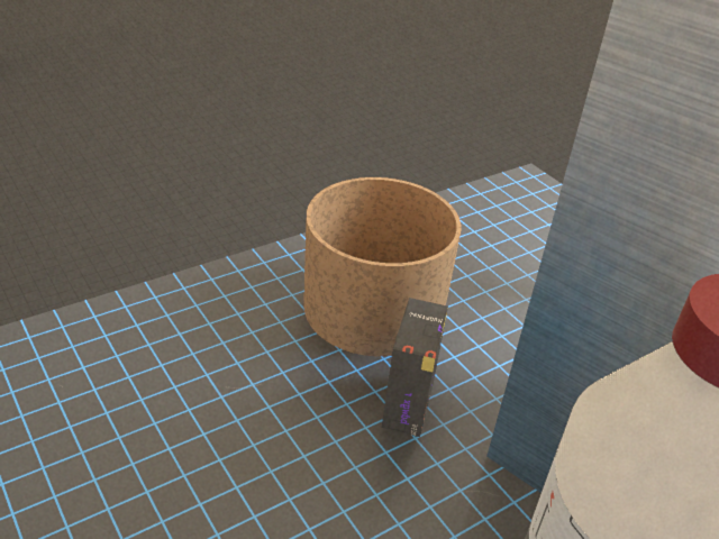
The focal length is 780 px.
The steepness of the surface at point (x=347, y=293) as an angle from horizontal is 90°.
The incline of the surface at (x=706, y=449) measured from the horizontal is 61°.
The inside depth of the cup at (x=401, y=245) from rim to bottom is 5.6cm.
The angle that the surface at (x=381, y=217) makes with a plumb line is 0°.
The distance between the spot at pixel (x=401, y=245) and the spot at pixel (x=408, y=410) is 12.2cm.
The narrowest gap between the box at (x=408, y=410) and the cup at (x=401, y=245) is 1.4cm.
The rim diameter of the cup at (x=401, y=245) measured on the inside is 7.4cm.
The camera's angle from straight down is 52°.
